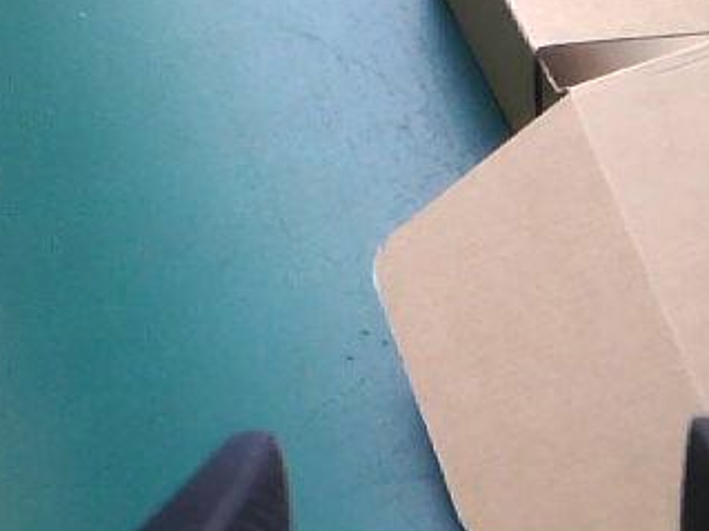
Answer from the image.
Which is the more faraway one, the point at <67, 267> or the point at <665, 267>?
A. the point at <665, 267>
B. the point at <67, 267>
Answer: B.
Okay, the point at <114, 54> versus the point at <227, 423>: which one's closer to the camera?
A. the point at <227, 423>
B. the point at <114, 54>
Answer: A.
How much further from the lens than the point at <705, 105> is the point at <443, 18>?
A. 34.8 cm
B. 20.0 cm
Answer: B.
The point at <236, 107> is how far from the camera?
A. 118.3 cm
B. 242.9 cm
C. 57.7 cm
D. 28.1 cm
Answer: C.
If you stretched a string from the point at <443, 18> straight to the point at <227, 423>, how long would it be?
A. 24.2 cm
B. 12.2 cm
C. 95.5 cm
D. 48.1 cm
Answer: A.
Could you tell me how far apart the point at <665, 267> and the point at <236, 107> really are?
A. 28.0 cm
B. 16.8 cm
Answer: A.
